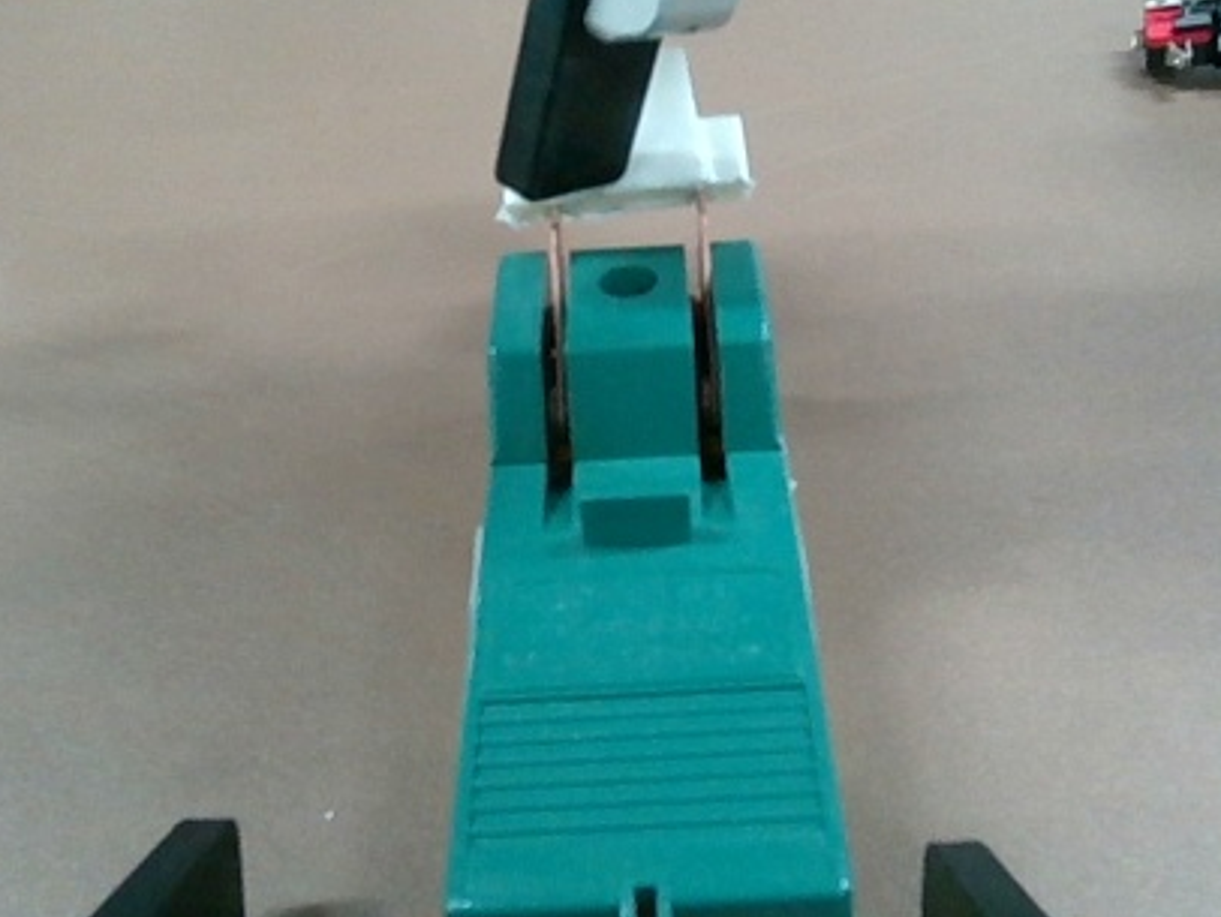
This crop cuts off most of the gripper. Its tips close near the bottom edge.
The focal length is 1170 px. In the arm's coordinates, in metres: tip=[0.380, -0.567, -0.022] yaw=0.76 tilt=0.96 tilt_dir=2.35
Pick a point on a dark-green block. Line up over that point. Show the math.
Dark-green block: at (645, 714)
Going straight down, the gripper lands at: (588, 892)
Error right in the picture ≈ 0.011 m
Error up in the picture ≈ 0.000 m
Picture right, in the arm's axes = (cos(yaw), sin(yaw)) = (cos(0.76), sin(0.76)) = (0.725, 0.689)
Picture up, in the arm's axes = (-sin(yaw), cos(yaw)) = (-0.689, 0.725)
Move = error right * picture right + error up * picture up = 0.011 * (0.725, 0.689) + 0.000 * (-0.689, 0.725) = (0.008, 0.008) m
New position = tip + move = (0.380, -0.567) + (0.008, 0.008) = (0.388, -0.559) m
Distance to move = sqrt(0.008^2 + 0.008^2) = 0.011 m
Lined up before moving (within 0.02 m)? 0.011 < 0.02, so yes
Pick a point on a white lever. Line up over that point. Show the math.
White lever: at (696, 172)
Going straight down, the gripper lands at: (588, 892)
Error right in the picture ≈ 0.020 m
Error up in the picture ≈ 0.094 m
Picture right, in the arm's axes = (cos(yaw), sin(yaw)) = (cos(0.76), sin(0.76)) = (0.725, 0.689)
Picture up, in the arm's axes = (-sin(yaw), cos(yaw)) = (-0.689, 0.725)
Move = error right * picture right + error up * picture up = 0.020 * (0.725, 0.689) + 0.094 * (-0.689, 0.725) = (-0.050, 0.082) m
New position = tip + move = (0.380, -0.567) + (-0.050, 0.082) = (0.330, -0.485) m
Distance to move = sqrt((-0.050)^2 + 0.082^2) = 0.096 m
Lined up before moving (within 0.02 m)? 0.096 >= 0.02, so no
